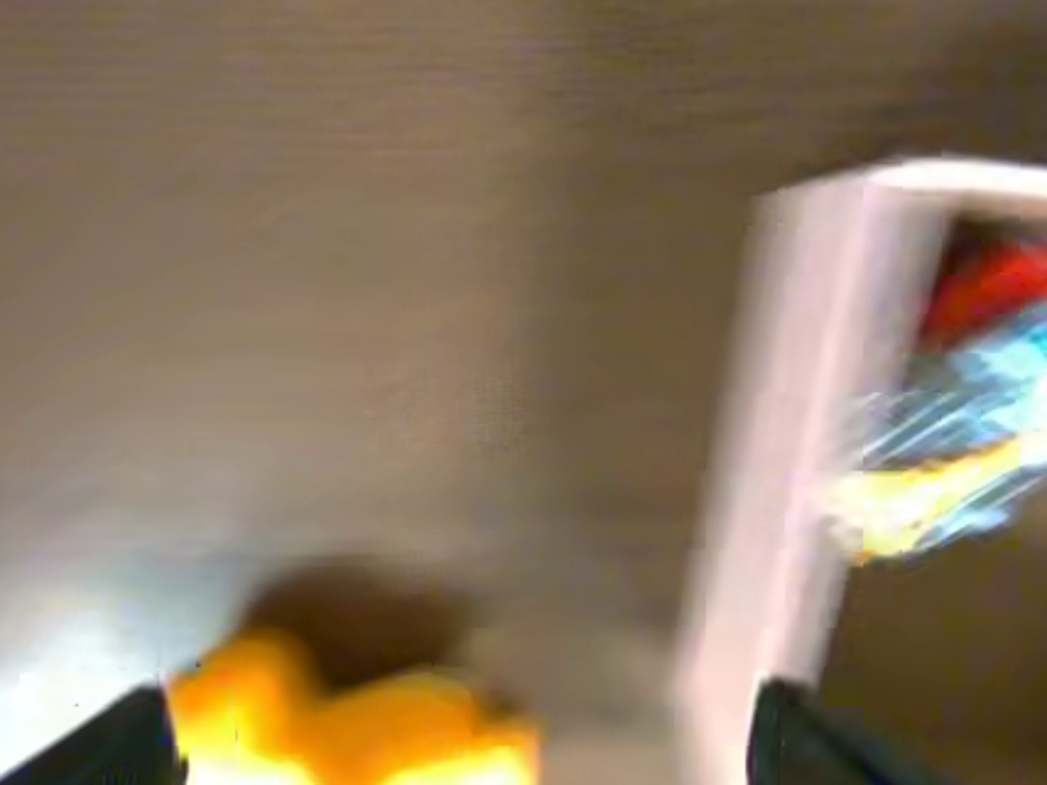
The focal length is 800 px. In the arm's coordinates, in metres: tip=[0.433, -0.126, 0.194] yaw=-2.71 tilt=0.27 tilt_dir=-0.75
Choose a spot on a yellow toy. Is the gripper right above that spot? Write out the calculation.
Yellow toy: pixel (339, 734)
Spot straight below the gripper: (529, 424)
Offset right in the image ~ -0.066 m
Offset up in the image ~ -0.113 m
Image right, in the arm's axes = (cos(yaw), sin(yaw)) = (cos(-2.71), sin(-2.71)) = (-0.908, -0.418)
Image up, in the arm's axes = (-sin(yaw), cos(yaw)) = (0.418, -0.908)
Move = offset right * image right + offset up * image up = -0.066 * (-0.908, -0.418) + (-0.113) * (0.418, -0.908) = (0.013, 0.130) m
Target = tip + move = (0.433, -0.126) + (0.013, 0.130) = (0.446, 0.004) m
Length of the move = sqrt(0.013**2 + 0.130**2) = 0.131 m
Lined up (within 0.02 m)? 0.131 >= 0.02, so no
